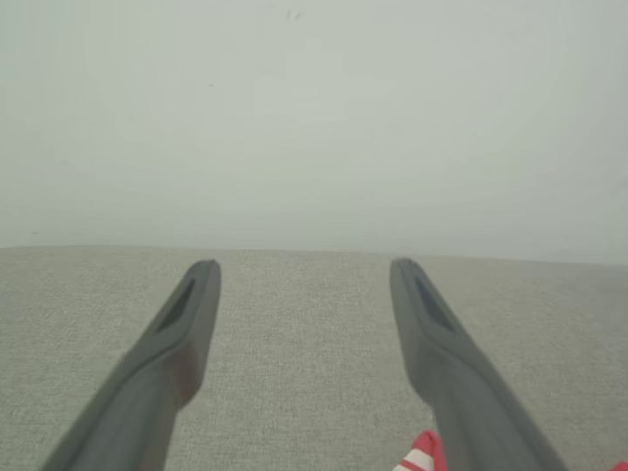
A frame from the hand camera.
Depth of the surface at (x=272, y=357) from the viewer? 32.6 centimeters
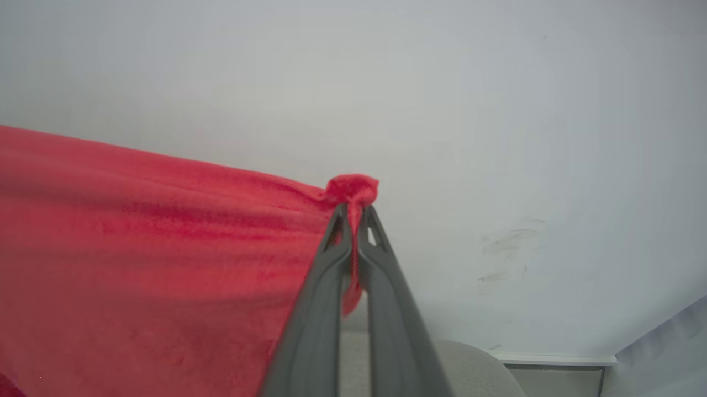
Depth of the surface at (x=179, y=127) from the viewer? 33.2 centimeters
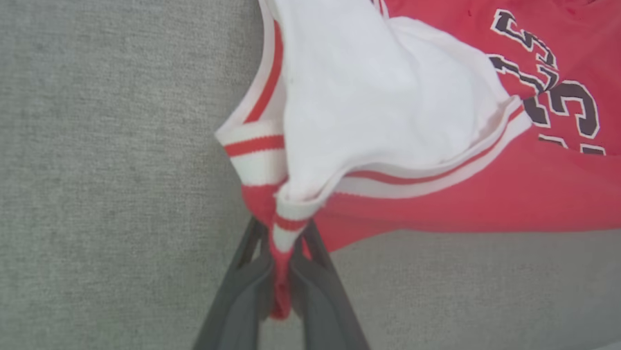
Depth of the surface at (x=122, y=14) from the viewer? 15.9 centimeters
